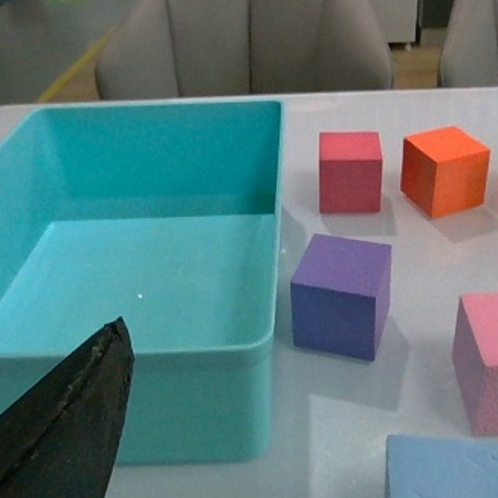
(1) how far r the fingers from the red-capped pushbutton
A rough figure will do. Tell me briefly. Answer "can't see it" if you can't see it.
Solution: can't see it
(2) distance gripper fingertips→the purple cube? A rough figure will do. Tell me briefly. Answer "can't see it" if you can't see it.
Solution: Looks like 30 centimetres.
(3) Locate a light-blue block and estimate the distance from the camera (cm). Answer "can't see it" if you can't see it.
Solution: x=454, y=491, 28 centimetres
